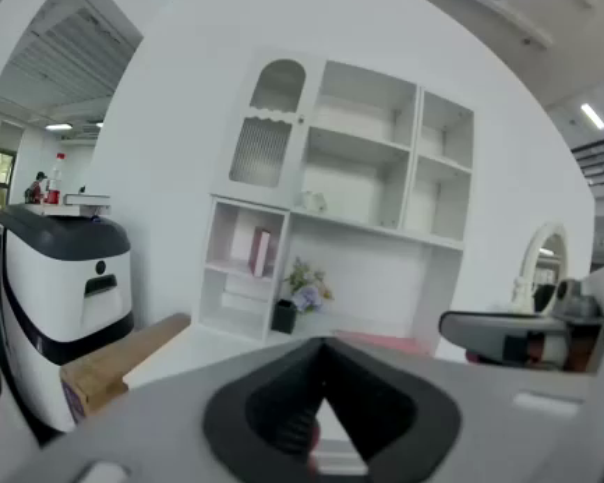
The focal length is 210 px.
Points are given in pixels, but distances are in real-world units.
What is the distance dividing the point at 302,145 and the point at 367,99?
50.9 cm

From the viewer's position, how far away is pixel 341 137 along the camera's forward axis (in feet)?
2.40

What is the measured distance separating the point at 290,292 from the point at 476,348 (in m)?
0.79

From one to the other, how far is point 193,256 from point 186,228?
140 mm

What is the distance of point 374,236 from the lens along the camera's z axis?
3.091 feet

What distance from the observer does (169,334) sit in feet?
2.43

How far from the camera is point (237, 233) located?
95.3 centimetres

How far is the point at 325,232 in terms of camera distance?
0.95m

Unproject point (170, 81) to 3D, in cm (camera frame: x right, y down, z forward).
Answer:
(-76.7, -91.2, 92.4)

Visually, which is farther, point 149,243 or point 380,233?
point 149,243

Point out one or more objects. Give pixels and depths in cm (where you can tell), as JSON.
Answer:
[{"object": "dark red book", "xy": [261, 250], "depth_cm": 70.4}, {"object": "cardboard box", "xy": [119, 360]}]

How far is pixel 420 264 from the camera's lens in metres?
0.94

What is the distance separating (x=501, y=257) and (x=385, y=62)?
1.26m

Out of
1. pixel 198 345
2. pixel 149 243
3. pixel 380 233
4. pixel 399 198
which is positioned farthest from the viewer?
pixel 149 243

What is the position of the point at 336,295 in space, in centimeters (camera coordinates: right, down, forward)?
(16.2, 25.3, 96.1)

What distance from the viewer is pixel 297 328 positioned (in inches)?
37.09

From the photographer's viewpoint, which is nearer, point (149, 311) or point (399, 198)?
point (399, 198)

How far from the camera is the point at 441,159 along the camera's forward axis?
0.69 meters
